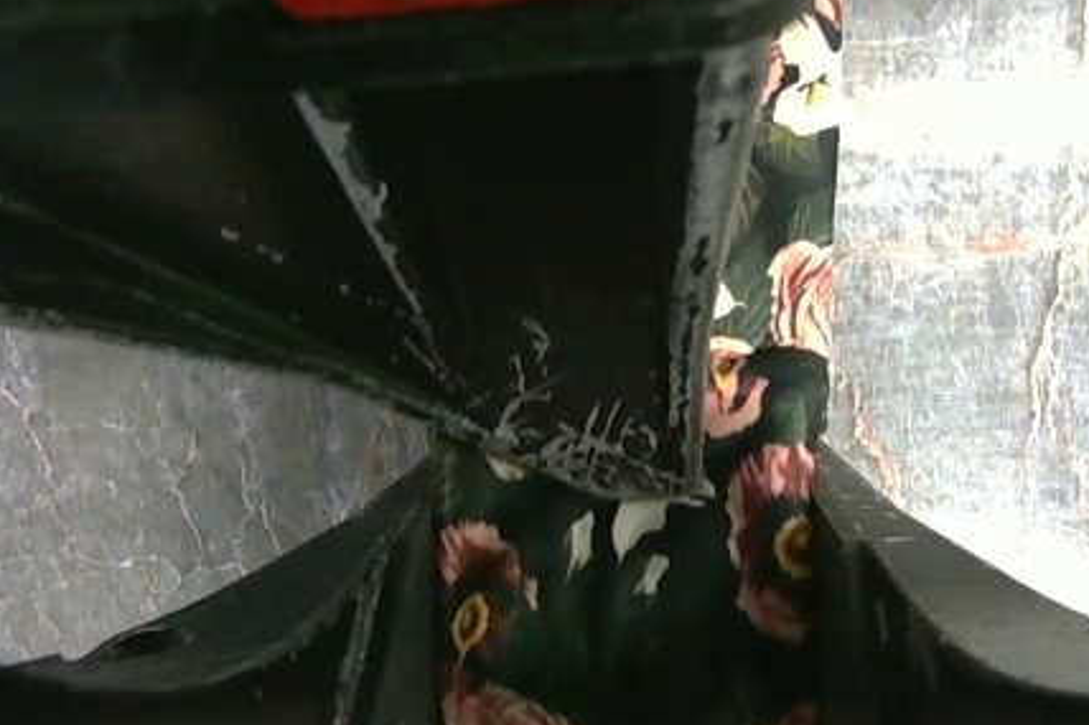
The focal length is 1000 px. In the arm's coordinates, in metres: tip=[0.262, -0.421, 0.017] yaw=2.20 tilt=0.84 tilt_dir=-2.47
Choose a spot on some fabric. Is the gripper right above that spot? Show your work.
Fabric: at (619, 632)
Where the gripper would land: (632, 454)
Gap right in the picture: about 0.001 m
Gap up in the picture: about -0.013 m
Picture right, in the arm's axes = (cos(yaw), sin(yaw)) = (cos(2.20), sin(2.20)) = (-0.589, 0.808)
Picture up, in the arm's axes = (-sin(yaw), cos(yaw)) = (-0.808, -0.589)
Move = gap right * picture right + gap up * picture up = 0.001 * (-0.589, 0.808) + (-0.013) * (-0.808, -0.589) = (0.010, 0.008) m
New position = tip + move = (0.262, -0.421) + (0.010, 0.008) = (0.272, -0.413) m
Distance to move = sqrt(0.010^2 + 0.008^2) = 0.013 m
Lined up (within 0.02 m)? 0.013 < 0.02, so yes
